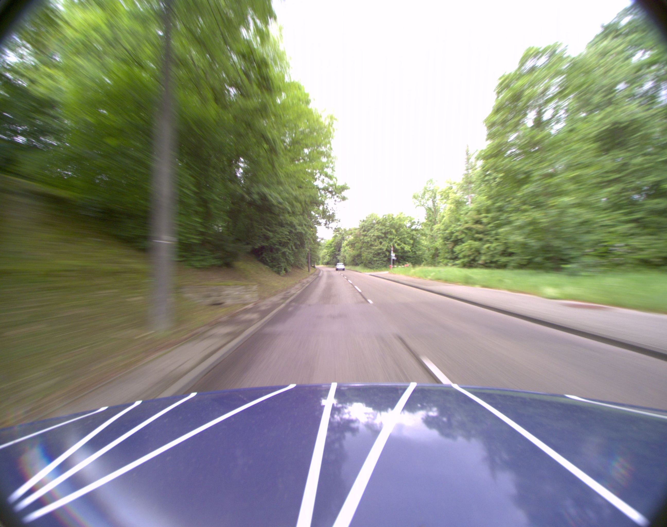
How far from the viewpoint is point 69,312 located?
4.15 metres

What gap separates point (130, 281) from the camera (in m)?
6.07

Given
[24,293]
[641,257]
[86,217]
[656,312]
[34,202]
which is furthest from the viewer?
[641,257]

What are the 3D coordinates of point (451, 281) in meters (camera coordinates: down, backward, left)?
(1.02, -15.72, -7.83)

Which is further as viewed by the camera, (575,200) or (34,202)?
(575,200)

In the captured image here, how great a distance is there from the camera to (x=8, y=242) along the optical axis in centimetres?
482

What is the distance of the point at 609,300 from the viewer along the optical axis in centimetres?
748

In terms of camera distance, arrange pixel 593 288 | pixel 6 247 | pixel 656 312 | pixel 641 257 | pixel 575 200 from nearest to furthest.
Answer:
pixel 6 247 < pixel 656 312 < pixel 593 288 < pixel 575 200 < pixel 641 257

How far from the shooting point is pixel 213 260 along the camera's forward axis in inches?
398

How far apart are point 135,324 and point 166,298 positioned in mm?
964

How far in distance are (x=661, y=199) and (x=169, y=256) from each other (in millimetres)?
28394

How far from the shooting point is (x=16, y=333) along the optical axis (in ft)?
10.8

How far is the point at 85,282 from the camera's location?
16.4 ft

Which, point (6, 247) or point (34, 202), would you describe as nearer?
point (6, 247)

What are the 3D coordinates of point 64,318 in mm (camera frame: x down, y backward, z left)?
(899, -3992, 4601)

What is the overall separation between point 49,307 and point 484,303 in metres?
11.5

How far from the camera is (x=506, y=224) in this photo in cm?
1410

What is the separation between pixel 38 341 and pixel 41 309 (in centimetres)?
84

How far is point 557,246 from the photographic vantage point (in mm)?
11460

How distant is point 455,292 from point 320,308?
7.34 metres

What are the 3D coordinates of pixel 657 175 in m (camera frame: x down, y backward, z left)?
(-5.19, -13.40, -18.47)

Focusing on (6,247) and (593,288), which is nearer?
(6,247)

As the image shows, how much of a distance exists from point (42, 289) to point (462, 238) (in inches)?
1195
